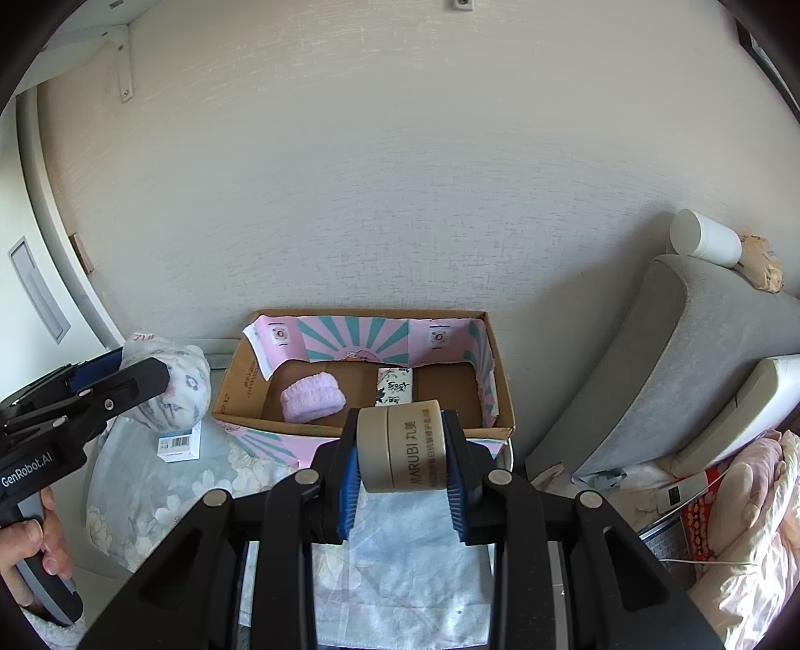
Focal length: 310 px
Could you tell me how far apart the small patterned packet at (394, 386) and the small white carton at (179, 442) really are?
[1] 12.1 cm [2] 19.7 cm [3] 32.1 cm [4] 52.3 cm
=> 3
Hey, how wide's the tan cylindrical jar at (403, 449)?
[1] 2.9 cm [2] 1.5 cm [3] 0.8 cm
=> 1
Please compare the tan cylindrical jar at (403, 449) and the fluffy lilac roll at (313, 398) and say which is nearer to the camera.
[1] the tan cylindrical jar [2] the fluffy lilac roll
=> 1
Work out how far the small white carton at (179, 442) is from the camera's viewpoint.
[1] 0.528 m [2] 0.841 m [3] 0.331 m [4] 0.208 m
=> 3
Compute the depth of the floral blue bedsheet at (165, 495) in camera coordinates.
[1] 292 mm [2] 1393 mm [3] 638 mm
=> 1
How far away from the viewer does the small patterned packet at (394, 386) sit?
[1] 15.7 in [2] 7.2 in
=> 1
